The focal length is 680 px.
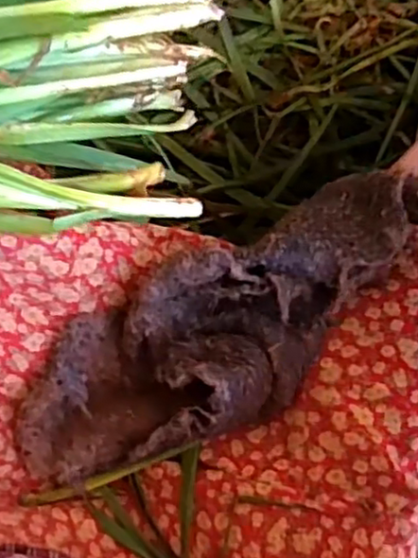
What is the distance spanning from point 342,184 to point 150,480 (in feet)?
0.704

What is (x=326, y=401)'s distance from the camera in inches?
15.42

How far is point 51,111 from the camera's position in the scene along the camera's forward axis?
11.52 inches

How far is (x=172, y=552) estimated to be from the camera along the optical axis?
1.270 feet

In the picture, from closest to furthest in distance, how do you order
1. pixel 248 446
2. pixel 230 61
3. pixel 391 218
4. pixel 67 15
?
pixel 67 15, pixel 391 218, pixel 248 446, pixel 230 61

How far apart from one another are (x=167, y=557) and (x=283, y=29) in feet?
1.587

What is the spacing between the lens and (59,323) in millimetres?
400

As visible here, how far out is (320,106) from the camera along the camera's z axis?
2.198ft

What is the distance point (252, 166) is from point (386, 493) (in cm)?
38.9

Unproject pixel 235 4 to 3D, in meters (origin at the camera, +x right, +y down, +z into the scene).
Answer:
(0.025, -0.261, 0.667)

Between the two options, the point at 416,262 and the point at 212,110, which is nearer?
the point at 416,262

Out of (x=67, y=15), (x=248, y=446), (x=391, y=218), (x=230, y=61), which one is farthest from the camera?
(x=230, y=61)

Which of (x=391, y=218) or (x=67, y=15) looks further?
(x=391, y=218)

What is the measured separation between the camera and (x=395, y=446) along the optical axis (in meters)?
0.382

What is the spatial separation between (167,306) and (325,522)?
5.97 inches

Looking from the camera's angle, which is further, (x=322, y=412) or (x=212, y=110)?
(x=212, y=110)

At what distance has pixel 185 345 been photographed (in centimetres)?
38.7

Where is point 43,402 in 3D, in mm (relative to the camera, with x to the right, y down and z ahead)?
(-91, 68, 369)

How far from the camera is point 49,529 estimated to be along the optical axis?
37.2 cm

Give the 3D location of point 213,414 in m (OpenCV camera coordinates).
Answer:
(0.002, 0.069, 0.340)

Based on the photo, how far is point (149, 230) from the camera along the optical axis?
0.431 m

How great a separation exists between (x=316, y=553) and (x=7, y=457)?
183 mm

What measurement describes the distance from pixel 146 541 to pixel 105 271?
0.530 feet
